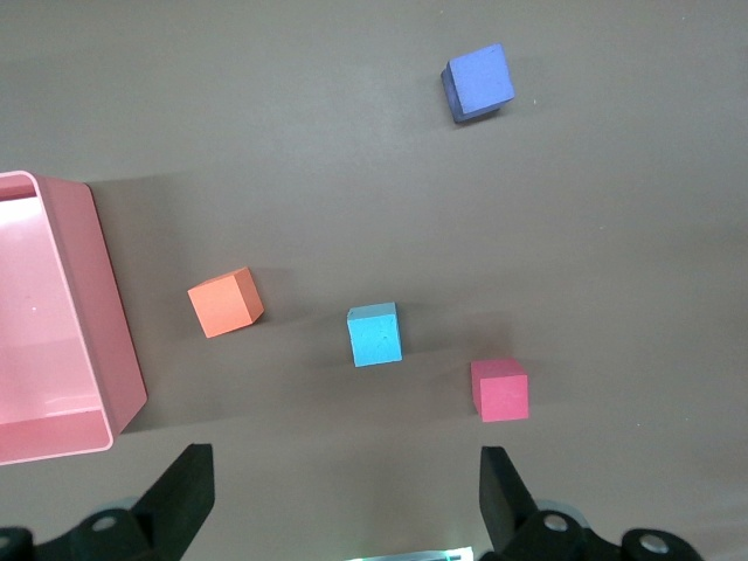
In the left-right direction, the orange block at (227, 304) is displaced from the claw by 0.167 metres to the left.
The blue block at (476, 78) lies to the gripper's right.
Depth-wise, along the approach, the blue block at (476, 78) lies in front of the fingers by 0.342 metres.
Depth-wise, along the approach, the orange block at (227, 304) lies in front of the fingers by 0.371 metres.
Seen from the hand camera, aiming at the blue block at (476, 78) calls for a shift up.
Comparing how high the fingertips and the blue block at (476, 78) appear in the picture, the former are lower.
